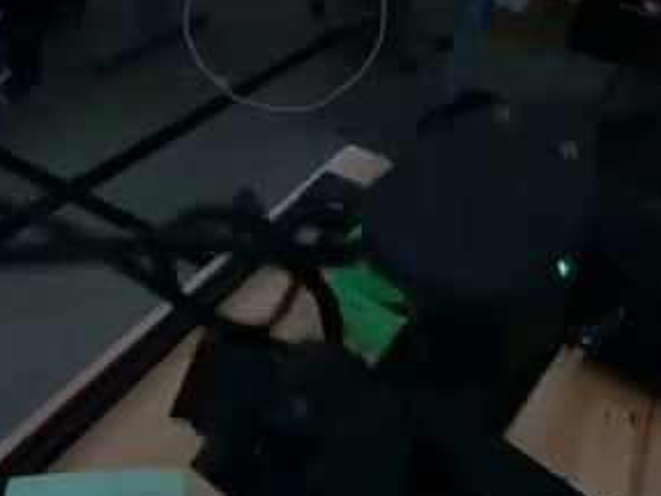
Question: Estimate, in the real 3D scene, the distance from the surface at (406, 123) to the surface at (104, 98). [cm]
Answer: Close to 109.3 centimeters.

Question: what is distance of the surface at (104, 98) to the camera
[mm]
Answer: About 2627 millimeters.

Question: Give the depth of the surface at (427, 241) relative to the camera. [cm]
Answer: 21.4 centimeters.

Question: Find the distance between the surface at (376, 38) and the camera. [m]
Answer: Roughly 3.401 meters from the viewpoint.

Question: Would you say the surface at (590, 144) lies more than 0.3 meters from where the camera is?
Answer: No.

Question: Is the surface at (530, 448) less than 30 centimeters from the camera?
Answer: No.

